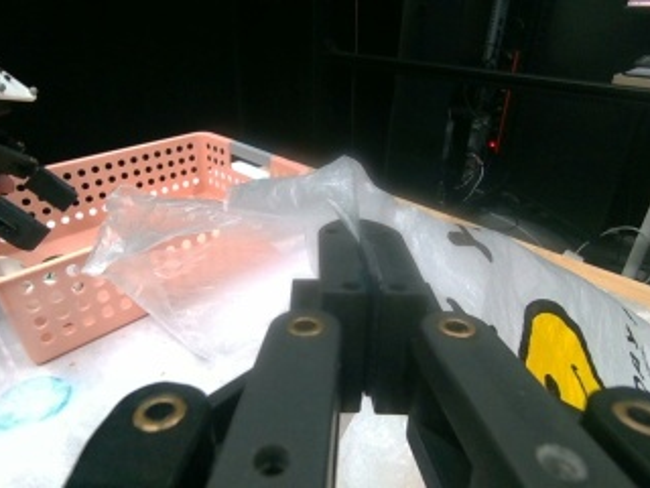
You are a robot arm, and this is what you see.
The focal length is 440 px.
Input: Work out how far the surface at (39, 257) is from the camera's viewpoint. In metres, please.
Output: Looks like 0.455 metres.
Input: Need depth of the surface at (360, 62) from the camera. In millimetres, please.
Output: About 1337 millimetres.
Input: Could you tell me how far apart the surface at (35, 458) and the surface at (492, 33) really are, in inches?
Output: About 82.3 inches.
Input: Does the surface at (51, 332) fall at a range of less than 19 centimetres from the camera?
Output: No.
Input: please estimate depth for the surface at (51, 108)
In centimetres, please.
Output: Around 111.3 centimetres.
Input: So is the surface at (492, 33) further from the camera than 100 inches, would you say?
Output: No.
